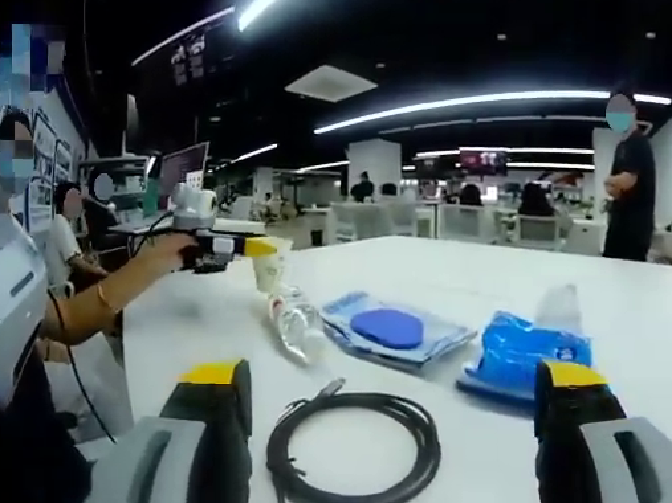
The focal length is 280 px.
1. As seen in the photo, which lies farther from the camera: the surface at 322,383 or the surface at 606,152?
surface at 606,152
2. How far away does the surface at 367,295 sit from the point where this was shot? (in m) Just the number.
0.47
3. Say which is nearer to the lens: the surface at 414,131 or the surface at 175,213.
surface at 175,213
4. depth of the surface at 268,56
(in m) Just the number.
3.18
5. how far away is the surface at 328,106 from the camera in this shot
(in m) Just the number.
4.78
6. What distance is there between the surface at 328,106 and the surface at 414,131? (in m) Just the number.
1.76
